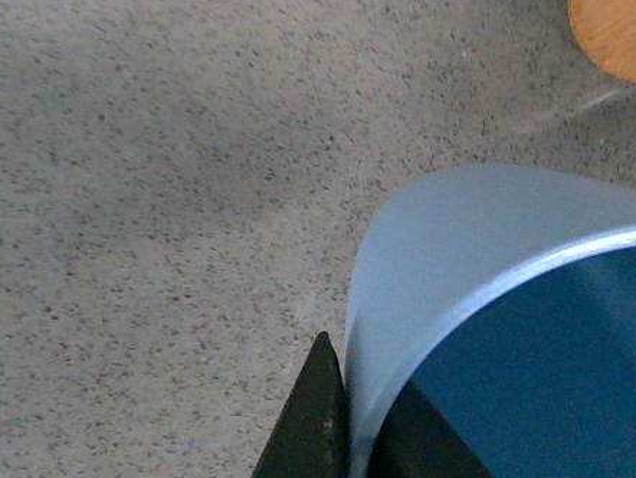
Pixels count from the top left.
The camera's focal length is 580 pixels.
Check whether the distance from the camera to pixel <281, 153> is below 10 centimetres.
No.

Give the depth of pixel <344, 238> relative to the camera. Spell it out.
Twenty-seven centimetres.

What's the z-distance of pixel <15, 400> from the camera? Spell it out.
Twenty-five centimetres.

Compute the depth of pixel <138, 464> in camera coordinates. Spell it out.
Twenty-six centimetres.

